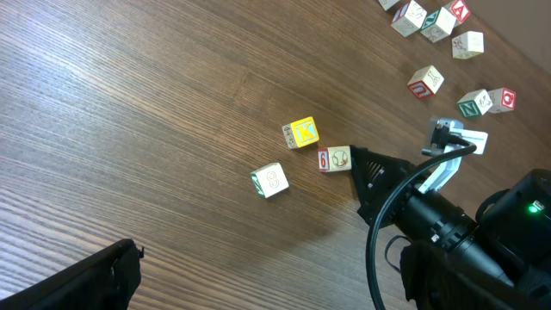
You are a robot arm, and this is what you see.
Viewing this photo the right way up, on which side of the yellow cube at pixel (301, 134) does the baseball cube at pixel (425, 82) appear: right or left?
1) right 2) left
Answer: 1)
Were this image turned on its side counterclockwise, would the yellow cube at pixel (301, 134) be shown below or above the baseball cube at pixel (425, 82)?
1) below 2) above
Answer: 1)
